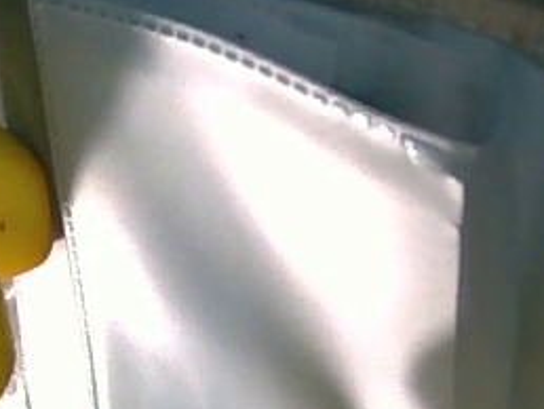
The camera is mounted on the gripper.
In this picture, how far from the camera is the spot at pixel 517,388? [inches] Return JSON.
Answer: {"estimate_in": 2.8}
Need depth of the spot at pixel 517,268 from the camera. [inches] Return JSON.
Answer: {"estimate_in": 2.7}
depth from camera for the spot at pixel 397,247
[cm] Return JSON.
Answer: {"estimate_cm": 7.4}
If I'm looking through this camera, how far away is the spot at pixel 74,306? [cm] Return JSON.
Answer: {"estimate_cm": 12.4}
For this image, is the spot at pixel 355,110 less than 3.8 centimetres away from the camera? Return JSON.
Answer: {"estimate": false}
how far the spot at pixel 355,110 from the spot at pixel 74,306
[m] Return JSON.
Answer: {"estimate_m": 0.068}
